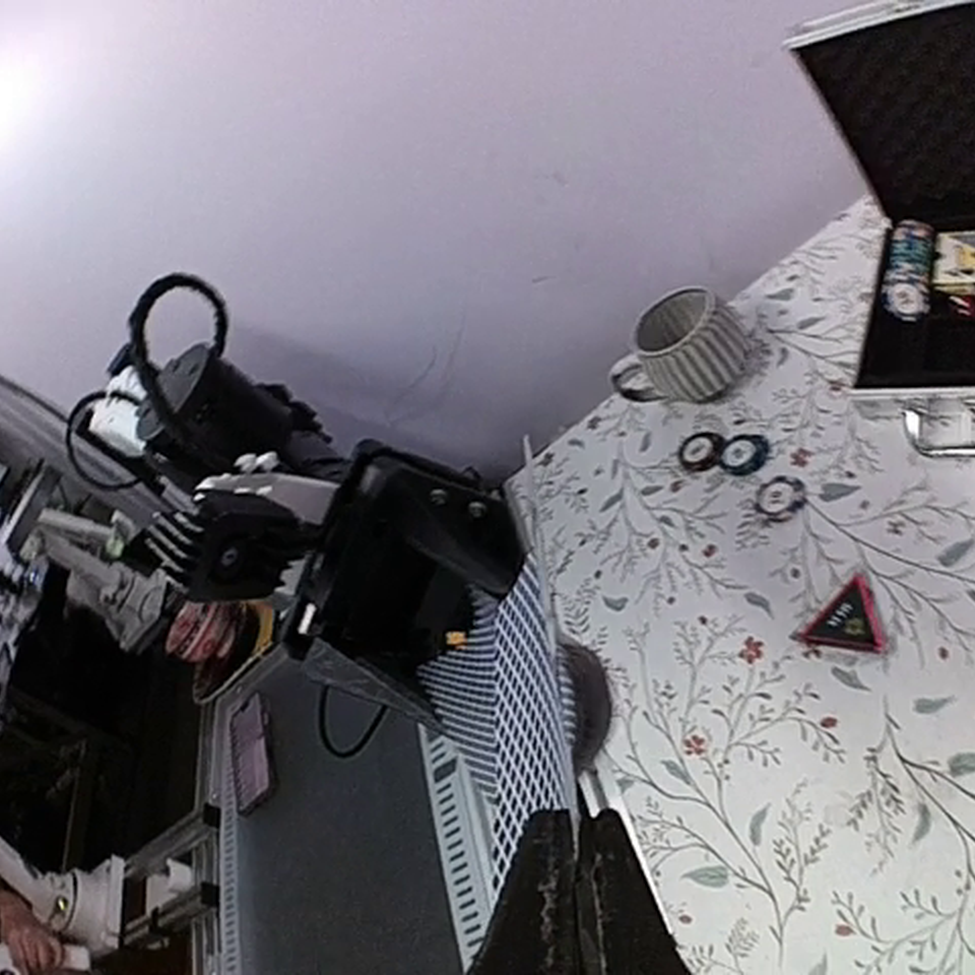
Prompt: Tell me the distance from the viewpoint to the striped mug. No need to be exact.
Response: 58 cm.

Prompt: How wide must the gripper open to fit around the striped mug? No need to be exact.
Response: 12 cm.

Prompt: Give the depth of the triangular marker relative to the camera. No need to be exact.
Response: 43 cm.

